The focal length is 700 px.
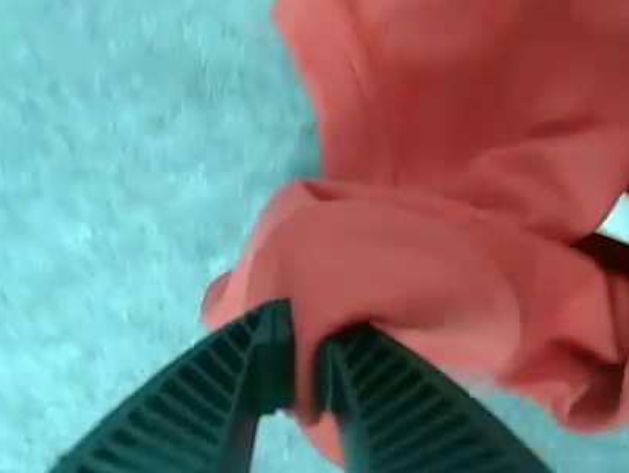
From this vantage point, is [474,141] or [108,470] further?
[474,141]

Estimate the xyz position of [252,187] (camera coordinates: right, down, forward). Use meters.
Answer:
(-0.021, -0.017, 0.238)

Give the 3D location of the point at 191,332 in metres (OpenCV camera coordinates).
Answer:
(-0.043, 0.034, 0.254)

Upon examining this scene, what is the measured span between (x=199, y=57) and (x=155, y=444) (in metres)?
0.162

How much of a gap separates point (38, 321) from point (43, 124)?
72 millimetres

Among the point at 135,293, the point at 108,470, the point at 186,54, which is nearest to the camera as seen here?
the point at 108,470

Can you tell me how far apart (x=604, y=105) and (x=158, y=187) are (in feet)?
0.476

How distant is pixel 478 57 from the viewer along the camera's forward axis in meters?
0.201

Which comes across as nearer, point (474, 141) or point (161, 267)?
point (474, 141)

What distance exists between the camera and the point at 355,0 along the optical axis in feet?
0.667

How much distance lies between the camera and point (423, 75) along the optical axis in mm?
205

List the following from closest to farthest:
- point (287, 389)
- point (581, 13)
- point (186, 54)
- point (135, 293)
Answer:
1. point (287, 389)
2. point (581, 13)
3. point (186, 54)
4. point (135, 293)

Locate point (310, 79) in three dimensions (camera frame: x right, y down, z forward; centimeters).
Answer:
(-0.1, -4.8, 21.2)

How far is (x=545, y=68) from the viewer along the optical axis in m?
0.199

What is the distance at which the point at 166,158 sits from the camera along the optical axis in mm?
241

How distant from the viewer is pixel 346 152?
0.693 feet

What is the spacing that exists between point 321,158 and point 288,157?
0.011 metres

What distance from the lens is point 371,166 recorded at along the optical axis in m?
0.210

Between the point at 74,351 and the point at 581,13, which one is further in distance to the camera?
the point at 74,351

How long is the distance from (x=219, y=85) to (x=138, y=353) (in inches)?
3.96

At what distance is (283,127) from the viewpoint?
0.232 m

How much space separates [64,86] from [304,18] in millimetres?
88

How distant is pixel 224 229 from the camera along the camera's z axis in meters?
0.243
